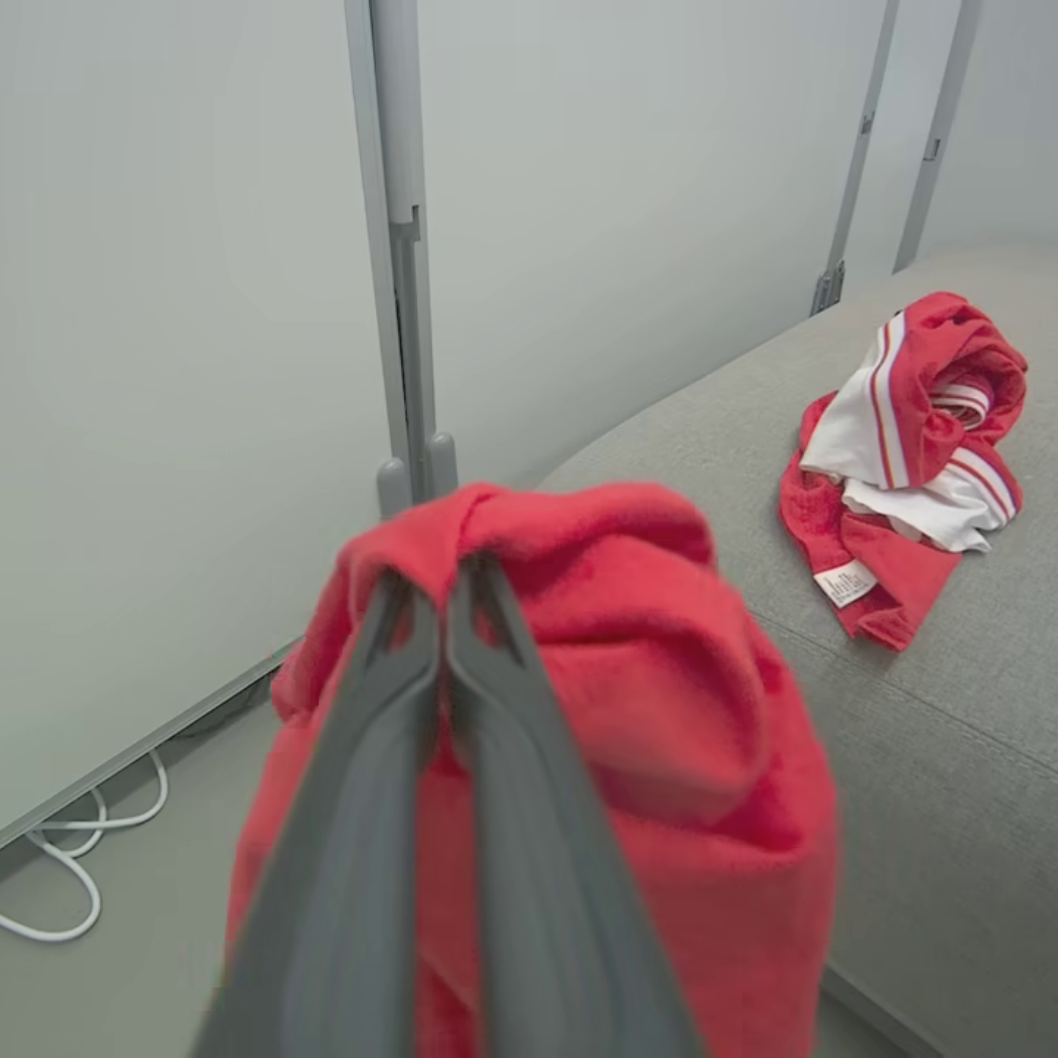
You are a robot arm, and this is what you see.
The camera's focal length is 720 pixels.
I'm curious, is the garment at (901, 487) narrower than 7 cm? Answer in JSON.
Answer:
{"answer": false}
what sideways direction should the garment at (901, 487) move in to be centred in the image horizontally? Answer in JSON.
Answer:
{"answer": "left"}
